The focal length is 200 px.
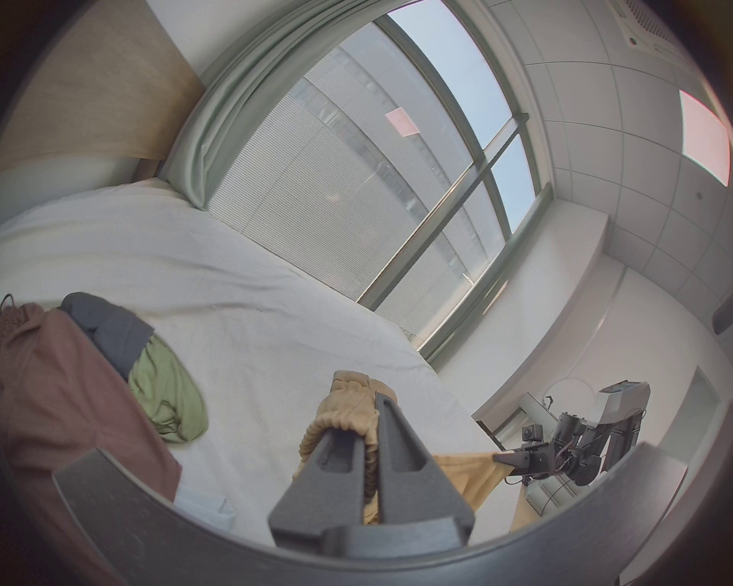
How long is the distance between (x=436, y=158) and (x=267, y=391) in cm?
173.6

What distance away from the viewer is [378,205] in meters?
1.323

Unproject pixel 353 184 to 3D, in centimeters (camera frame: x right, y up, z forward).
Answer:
(-8.0, 70.3, 118.3)

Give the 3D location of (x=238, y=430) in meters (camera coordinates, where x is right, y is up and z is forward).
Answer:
(-0.192, -0.207, 0.229)

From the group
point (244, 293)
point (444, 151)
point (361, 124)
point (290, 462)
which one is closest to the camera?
point (290, 462)

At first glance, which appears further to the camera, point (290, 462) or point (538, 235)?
point (538, 235)

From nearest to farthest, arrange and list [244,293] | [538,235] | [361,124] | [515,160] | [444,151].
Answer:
[244,293]
[361,124]
[444,151]
[515,160]
[538,235]

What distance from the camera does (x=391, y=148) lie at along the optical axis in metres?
1.144

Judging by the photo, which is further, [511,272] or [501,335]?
[511,272]

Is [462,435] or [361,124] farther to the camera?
[361,124]

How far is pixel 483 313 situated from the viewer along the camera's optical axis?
1986mm

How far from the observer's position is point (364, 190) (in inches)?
48.43

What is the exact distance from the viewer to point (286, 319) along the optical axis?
593 mm

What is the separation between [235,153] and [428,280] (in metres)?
1.663

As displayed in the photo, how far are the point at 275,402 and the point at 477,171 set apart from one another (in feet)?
6.534

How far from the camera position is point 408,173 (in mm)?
1285

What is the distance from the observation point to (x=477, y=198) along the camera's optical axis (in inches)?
61.55

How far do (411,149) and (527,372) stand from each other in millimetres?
2681

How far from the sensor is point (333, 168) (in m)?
1.077

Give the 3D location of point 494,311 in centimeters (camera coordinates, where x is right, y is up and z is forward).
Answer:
(140.6, -20.4, 192.5)

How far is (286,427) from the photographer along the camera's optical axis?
0.958ft

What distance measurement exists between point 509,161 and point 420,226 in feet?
4.221

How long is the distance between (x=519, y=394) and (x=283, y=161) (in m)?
3.171
